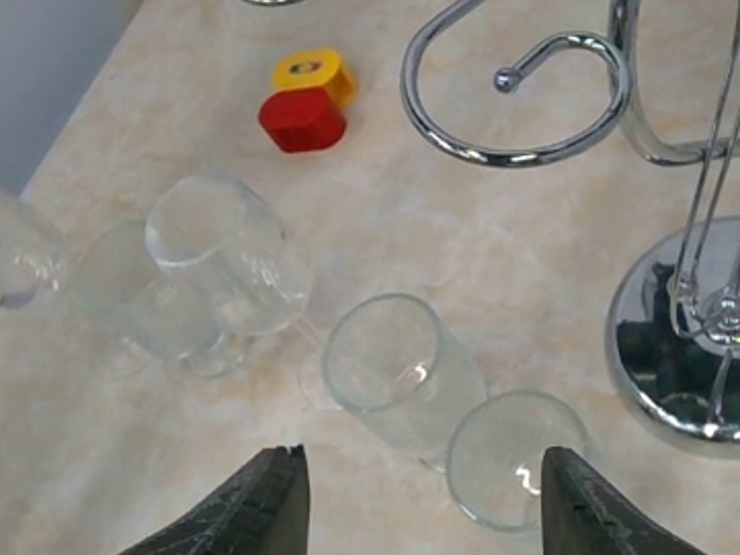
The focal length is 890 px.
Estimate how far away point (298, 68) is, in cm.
70.8
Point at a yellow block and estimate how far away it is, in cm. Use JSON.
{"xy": [316, 68], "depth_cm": 70.0}
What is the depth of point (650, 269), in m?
0.53
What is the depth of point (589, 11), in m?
0.67
